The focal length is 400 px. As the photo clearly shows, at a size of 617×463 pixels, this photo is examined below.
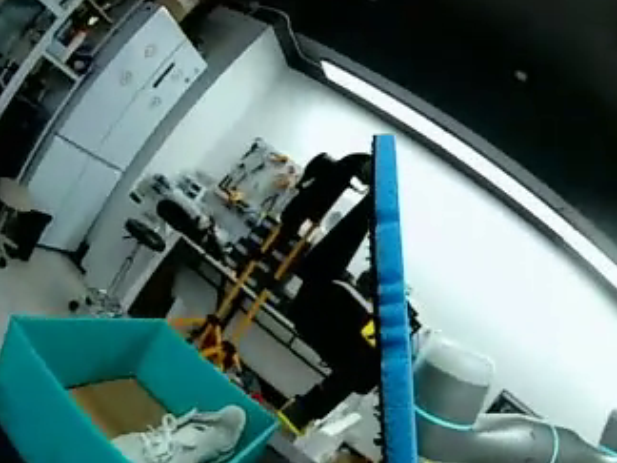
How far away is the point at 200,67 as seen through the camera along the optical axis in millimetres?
3076

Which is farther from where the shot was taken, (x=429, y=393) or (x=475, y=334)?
(x=475, y=334)

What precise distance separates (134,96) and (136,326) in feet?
8.43

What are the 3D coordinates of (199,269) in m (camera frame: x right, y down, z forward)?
(-0.975, 0.299, 3.471)

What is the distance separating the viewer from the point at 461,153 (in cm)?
291.9

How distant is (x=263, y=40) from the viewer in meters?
3.30

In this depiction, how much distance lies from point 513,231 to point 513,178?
0.53 metres

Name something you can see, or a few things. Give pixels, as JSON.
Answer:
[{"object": "insole", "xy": [387, 420]}]

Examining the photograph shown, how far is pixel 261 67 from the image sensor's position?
3561mm

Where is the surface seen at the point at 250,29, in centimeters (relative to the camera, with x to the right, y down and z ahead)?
(-60.0, -179.0, 324.2)

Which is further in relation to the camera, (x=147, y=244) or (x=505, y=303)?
(x=505, y=303)

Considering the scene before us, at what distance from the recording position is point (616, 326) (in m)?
2.59

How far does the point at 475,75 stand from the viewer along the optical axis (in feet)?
9.76

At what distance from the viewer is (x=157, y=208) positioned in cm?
268.5

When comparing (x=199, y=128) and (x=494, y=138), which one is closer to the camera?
(x=494, y=138)

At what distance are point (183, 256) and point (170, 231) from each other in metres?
0.82

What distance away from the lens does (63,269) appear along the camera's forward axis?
8.797 ft

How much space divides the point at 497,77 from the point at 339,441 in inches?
122.29
